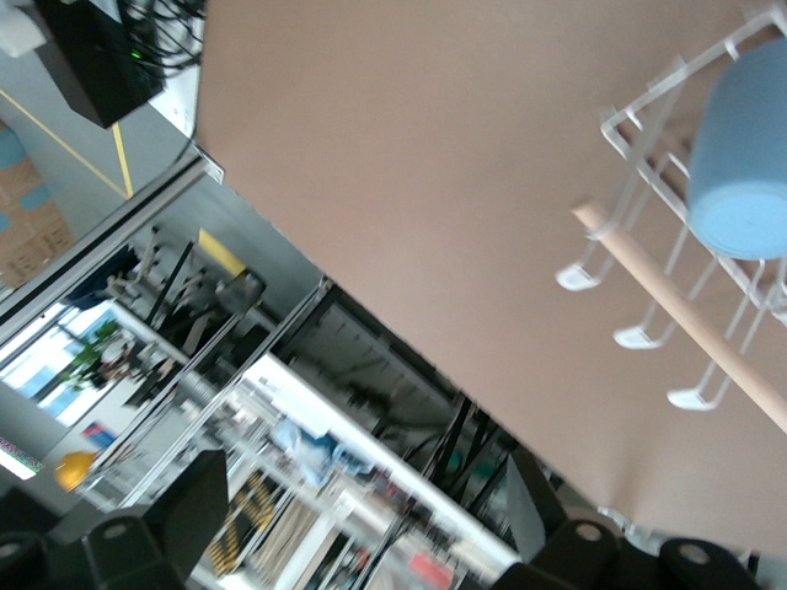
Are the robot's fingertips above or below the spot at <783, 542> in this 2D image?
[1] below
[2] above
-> [2] above
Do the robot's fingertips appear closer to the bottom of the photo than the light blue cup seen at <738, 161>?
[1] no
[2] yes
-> [2] yes
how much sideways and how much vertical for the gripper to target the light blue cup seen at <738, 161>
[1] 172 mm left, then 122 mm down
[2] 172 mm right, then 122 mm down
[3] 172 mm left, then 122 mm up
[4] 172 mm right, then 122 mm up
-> [4] 172 mm right, then 122 mm up
